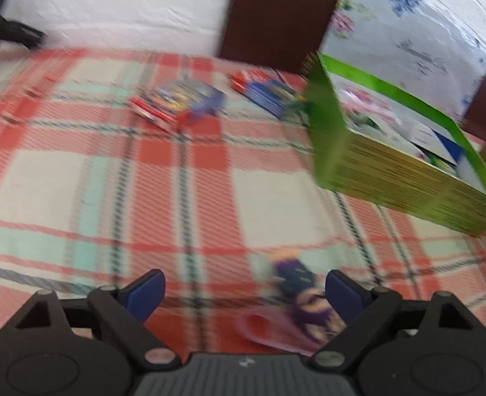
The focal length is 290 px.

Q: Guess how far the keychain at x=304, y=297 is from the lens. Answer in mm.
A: 182 millimetres
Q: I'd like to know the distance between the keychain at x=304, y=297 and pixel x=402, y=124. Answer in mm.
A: 281 millimetres
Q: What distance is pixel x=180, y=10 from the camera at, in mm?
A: 385 millimetres
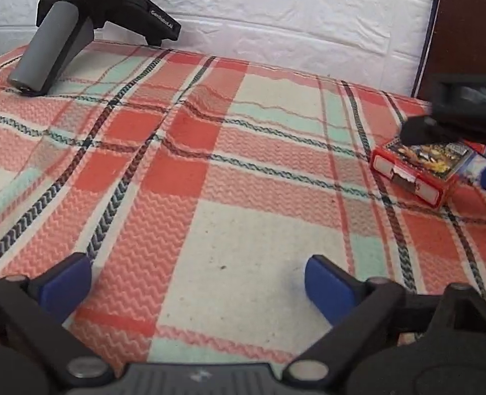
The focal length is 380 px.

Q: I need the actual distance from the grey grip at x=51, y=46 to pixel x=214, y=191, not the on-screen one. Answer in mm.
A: 202 millimetres
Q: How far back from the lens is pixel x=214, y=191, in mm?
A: 200 millimetres
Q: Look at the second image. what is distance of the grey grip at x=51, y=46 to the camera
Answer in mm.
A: 269 millimetres
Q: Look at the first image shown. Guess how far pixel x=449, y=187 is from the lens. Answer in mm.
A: 248 millimetres
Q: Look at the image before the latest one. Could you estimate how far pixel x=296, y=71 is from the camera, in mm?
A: 475 millimetres
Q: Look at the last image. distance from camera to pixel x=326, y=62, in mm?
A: 424 millimetres
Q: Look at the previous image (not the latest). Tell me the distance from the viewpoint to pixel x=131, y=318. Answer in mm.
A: 74 millimetres
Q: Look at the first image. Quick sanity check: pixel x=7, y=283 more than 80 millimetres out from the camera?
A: yes
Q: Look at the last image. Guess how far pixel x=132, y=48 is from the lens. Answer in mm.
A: 381 millimetres
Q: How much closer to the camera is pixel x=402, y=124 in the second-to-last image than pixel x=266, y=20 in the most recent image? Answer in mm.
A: 68 millimetres
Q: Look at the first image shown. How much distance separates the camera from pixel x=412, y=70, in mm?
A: 488 millimetres
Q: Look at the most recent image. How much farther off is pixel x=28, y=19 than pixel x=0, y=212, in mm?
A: 250 millimetres
